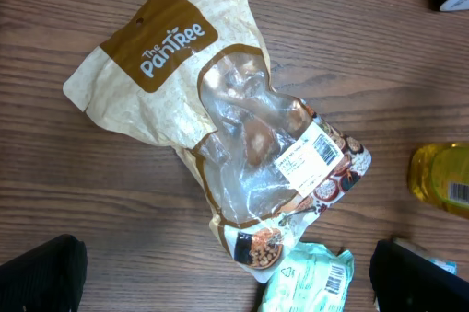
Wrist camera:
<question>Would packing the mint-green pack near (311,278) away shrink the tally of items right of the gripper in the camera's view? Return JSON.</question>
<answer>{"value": "yes"}</answer>
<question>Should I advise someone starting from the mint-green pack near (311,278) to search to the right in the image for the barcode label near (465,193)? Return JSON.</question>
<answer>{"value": "yes"}</answer>
